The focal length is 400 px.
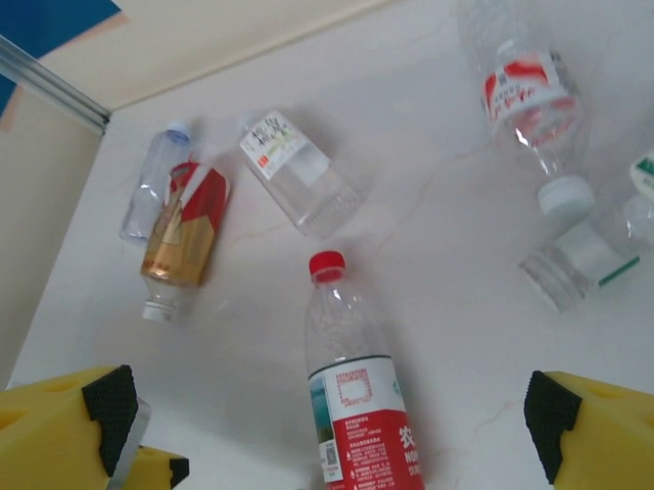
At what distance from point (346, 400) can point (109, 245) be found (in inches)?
18.97

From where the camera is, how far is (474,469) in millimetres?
270

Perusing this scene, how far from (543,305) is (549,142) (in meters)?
0.115

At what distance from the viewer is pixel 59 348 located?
1.849 feet

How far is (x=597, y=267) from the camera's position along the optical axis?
24.1 cm

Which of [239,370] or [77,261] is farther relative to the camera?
[77,261]

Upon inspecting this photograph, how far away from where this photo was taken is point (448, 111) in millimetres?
387

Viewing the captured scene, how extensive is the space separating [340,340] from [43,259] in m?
0.671

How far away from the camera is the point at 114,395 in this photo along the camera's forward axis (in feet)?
0.285

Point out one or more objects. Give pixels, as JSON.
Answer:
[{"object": "red-capped clear bottle", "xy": [353, 388]}]

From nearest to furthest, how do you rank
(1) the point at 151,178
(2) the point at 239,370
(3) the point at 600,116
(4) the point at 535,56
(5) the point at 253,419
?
(4) the point at 535,56
(3) the point at 600,116
(5) the point at 253,419
(2) the point at 239,370
(1) the point at 151,178

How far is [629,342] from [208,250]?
39.7 cm

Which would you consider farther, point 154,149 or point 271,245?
point 154,149

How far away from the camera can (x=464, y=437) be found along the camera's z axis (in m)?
0.279

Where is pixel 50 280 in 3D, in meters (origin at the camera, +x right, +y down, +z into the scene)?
(-0.448, 0.057, 0.650)

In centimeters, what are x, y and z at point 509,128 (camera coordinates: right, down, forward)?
(13.5, -8.5, 29.1)

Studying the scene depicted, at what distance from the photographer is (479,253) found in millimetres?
322

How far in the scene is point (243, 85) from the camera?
57.9 cm
